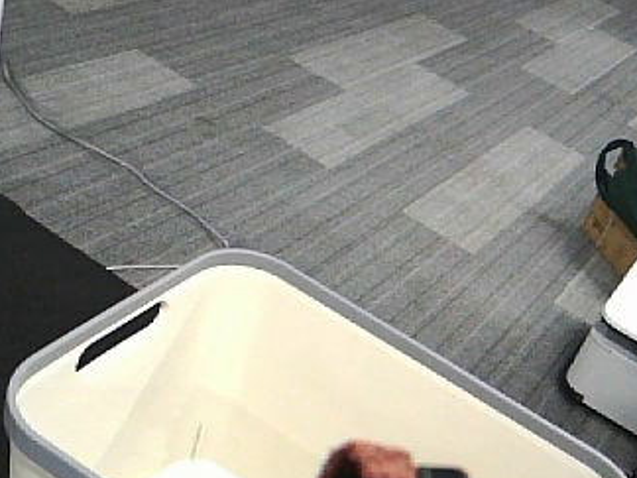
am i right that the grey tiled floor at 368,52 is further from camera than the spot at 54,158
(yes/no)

Yes

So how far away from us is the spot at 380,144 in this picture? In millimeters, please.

3071 mm.

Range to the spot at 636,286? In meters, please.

Maybe 2.259 m.

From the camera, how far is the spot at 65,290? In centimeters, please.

About 95.5 cm.

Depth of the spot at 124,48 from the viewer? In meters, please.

3.113 m, roughly.

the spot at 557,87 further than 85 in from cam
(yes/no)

Yes

